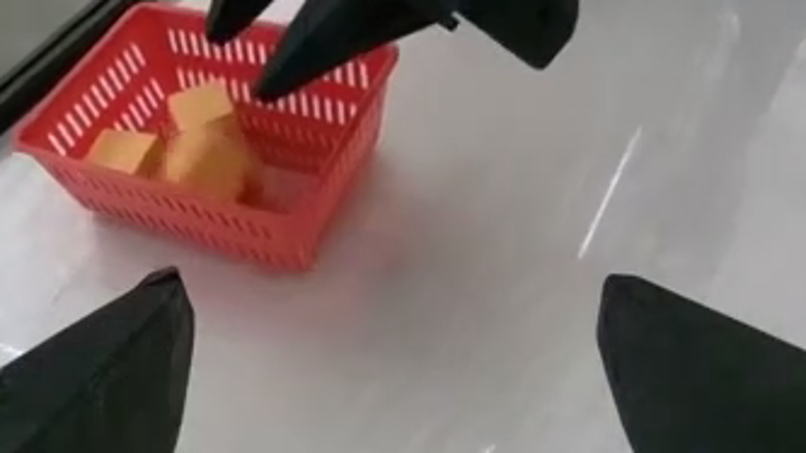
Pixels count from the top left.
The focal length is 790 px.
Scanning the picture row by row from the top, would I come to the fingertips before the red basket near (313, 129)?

No.

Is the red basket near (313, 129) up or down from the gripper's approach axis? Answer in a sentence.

Move down.

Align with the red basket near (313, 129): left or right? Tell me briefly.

Should be left.

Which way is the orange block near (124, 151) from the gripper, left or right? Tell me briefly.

Left for the orange block near (124, 151).

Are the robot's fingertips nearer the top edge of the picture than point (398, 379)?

Yes.

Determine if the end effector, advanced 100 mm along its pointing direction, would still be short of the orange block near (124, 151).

Yes.

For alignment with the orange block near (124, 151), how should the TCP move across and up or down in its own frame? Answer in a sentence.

You'd move 109 mm left and 64 mm down.

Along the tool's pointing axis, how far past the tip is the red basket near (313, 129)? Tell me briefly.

283 mm forward.

